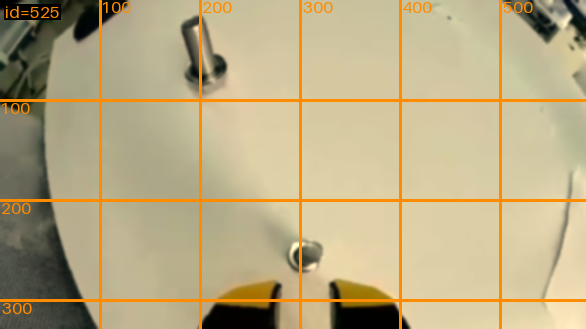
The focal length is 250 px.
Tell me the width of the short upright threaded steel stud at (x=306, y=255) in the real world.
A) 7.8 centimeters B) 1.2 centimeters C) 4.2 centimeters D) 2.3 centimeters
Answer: D) 2.3 centimeters
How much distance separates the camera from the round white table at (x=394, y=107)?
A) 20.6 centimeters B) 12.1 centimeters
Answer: A) 20.6 centimeters
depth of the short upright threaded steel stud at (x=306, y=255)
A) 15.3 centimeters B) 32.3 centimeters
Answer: A) 15.3 centimeters
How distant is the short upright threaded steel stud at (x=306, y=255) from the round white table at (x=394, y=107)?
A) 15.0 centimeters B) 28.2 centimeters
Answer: A) 15.0 centimeters
